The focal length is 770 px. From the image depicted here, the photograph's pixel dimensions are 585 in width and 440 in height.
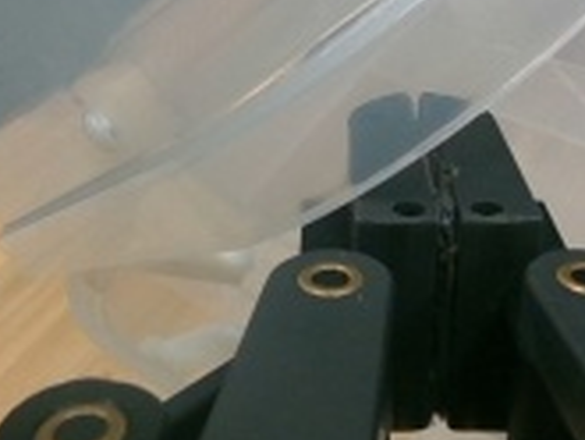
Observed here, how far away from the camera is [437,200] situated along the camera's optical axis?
93 mm

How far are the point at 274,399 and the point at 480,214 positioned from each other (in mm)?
39

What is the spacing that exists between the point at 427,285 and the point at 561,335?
0.023 meters

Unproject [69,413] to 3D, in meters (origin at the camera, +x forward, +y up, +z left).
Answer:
(0.065, -0.015, 0.018)

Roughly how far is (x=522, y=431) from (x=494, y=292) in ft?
0.050

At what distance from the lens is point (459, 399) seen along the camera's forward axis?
0.092 meters

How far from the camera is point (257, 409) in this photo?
6.2 cm

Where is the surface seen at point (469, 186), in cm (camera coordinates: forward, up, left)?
(9.3, 0.4, -2.2)

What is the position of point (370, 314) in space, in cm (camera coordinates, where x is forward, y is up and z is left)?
(7.3, -0.9, -0.8)

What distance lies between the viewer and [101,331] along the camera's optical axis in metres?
0.322

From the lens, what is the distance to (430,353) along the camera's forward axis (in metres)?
0.091

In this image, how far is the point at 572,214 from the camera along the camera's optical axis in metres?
0.312

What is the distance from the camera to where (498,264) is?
0.086 meters

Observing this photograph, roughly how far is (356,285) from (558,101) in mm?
307

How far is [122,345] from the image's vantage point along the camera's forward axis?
0.314 m

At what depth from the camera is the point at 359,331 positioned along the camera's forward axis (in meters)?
0.070
